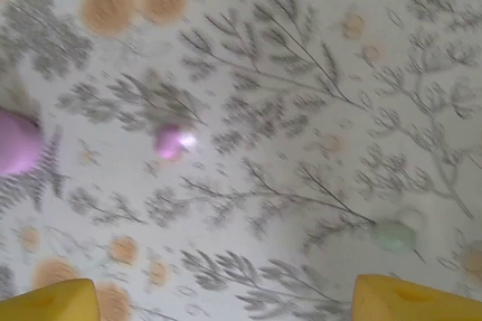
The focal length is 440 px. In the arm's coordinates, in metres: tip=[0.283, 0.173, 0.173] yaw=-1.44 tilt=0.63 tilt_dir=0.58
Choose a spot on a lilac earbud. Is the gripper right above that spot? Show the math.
Lilac earbud: at (176, 139)
Where the gripper would land: (309, 227)
Gap right in the picture: about -0.076 m
Gap up in the picture: about 0.052 m
Picture right, in the arm's axes = (cos(yaw), sin(yaw)) = (cos(-1.44), sin(-1.44)) = (0.130, -0.991)
Picture up, in the arm's axes = (-sin(yaw), cos(yaw)) = (0.991, 0.130)
Move = gap right * picture right + gap up * picture up = -0.076 * (0.130, -0.991) + 0.052 * (0.991, 0.130) = (0.042, 0.082) m
Target = tip + move = (0.283, 0.173) + (0.042, 0.082) = (0.325, 0.255) m
Distance to move = sqrt(0.042^2 + 0.082^2) = 0.092 m
Lined up (within 0.02 m)? 0.092 >= 0.02, so no
